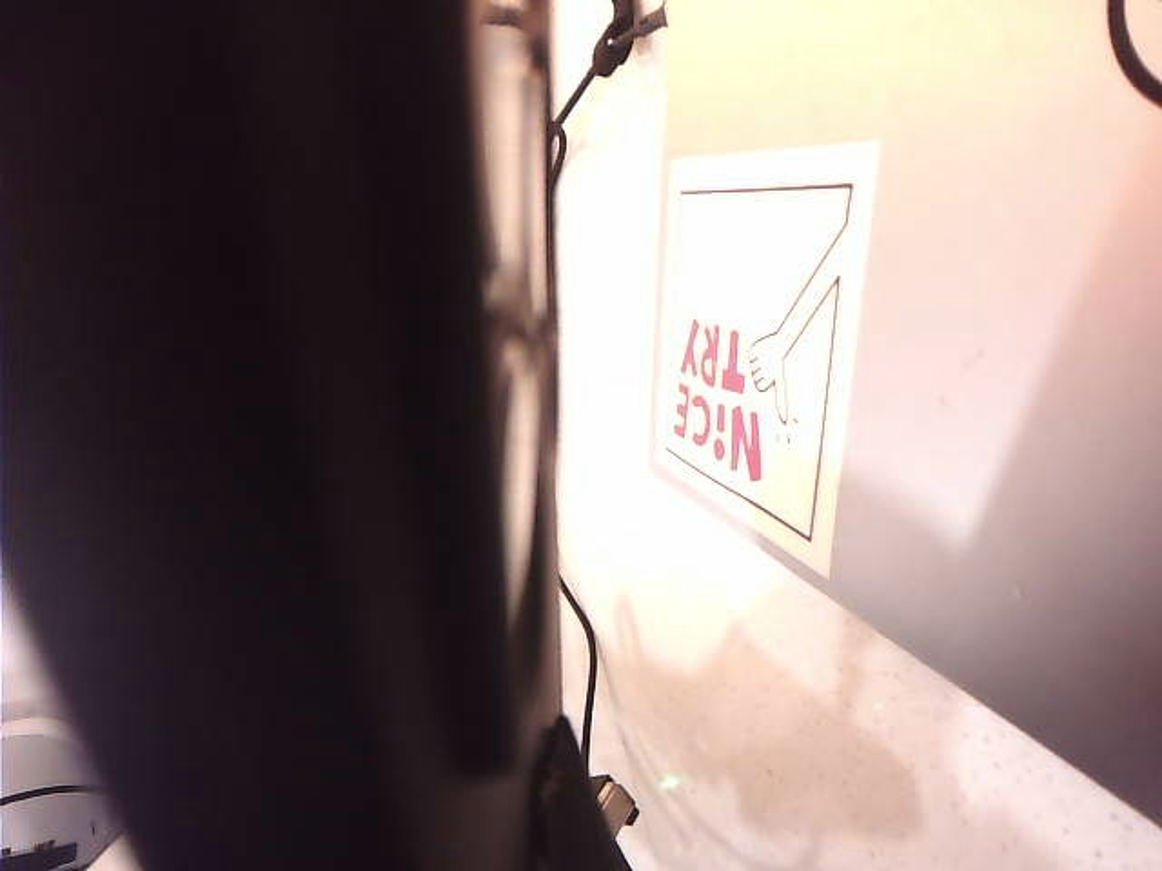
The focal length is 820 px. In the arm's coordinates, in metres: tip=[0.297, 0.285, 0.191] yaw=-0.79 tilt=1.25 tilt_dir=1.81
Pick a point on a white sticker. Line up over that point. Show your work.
White sticker: at (763, 365)
Spot straight below the gripper: (1067, 679)
Gap right in the picture ≈ -0.082 m
Gap up in the picture ≈ 0.051 m
Picture right, in the arm's axes = (cos(yaw), sin(yaw)) = (cos(-0.79), sin(-0.79)) = (0.704, -0.710)
Picture up, in the arm's axes = (-sin(yaw), cos(yaw)) = (0.710, 0.704)
Move = gap right × picture right + gap up × picture up = -0.082 × (0.704, -0.710) + 0.051 × (0.710, 0.704) = (-0.022, 0.094) m
New position = tip + move = (0.297, 0.285) + (-0.022, 0.094) = (0.275, 0.379) m
Distance to move = √((-0.022)² + 0.094²) = 0.097 m
Already lined up (within 0.02 m)? 0.097 ≥ 0.02, so no
